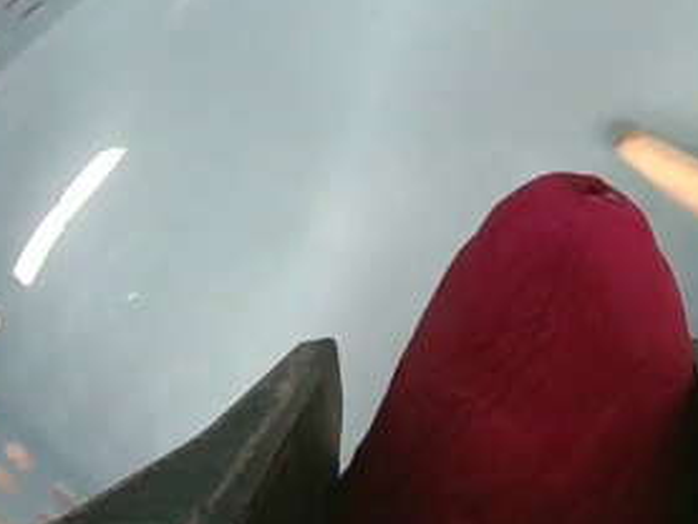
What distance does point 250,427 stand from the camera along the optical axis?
115 mm

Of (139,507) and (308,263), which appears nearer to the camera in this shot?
(139,507)

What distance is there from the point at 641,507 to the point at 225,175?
18.7 centimetres

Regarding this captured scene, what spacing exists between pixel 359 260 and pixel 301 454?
184 mm

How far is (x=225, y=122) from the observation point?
0.291m

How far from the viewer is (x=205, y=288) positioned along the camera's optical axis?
11.65 inches

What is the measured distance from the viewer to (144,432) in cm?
29.9

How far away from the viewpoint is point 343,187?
0.296 metres

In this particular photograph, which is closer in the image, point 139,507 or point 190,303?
point 139,507

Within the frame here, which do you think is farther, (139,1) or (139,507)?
(139,1)

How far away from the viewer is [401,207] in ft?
0.976

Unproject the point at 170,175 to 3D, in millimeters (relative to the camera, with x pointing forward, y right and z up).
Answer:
(292, -45, 23)

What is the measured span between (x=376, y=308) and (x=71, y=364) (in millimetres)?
79

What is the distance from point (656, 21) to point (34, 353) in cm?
18.8

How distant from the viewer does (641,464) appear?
12.6 cm

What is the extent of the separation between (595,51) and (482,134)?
4.0cm

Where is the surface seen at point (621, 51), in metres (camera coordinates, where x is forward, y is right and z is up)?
(0.297, 0.076, 0.059)

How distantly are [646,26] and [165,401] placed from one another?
16.6cm

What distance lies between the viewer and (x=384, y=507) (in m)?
0.131

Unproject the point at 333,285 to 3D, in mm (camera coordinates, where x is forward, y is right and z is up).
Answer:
(299, -3, -6)

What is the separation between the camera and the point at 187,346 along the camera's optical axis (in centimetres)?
29.7
